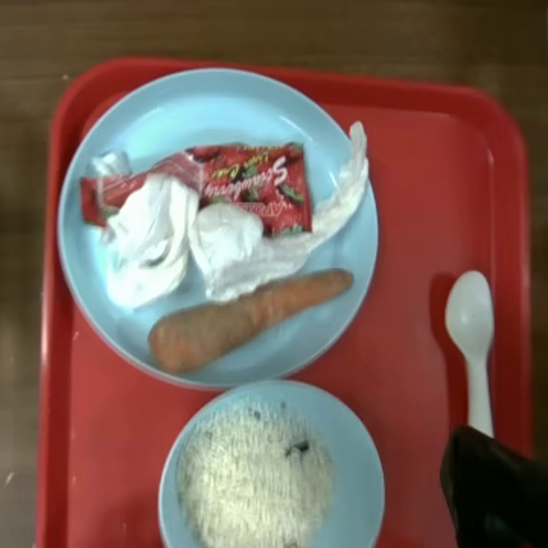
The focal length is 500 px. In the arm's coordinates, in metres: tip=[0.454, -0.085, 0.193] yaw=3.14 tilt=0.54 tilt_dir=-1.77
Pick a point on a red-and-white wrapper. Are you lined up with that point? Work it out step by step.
Red-and-white wrapper: pixel (244, 175)
Going straight down, the gripper lands at: (167, 361)
Gap right in the image ≈ 0.043 m
Gap up in the image ≈ 0.104 m
Image right, in the arm's axes = (cos(yaw), sin(yaw)) = (cos(3.14), sin(3.14)) = (-1.000, 0.002)
Image up, in the arm's axes = (-sin(yaw), cos(yaw)) = (-0.002, -1.000)
Move = gap right · image right + gap up · image up = 0.043 · (-1.000, 0.002) + 0.104 · (-0.002, -1.000) = (-0.043, -0.104) m
Goal = tip + move = (0.454, -0.085) + (-0.043, -0.104) = (0.411, -0.189) m
Length of the move = √((-0.043)² + (-0.104)²) = 0.113 m
Lined up (within 0.02 m)? 0.113 ≥ 0.02, so no
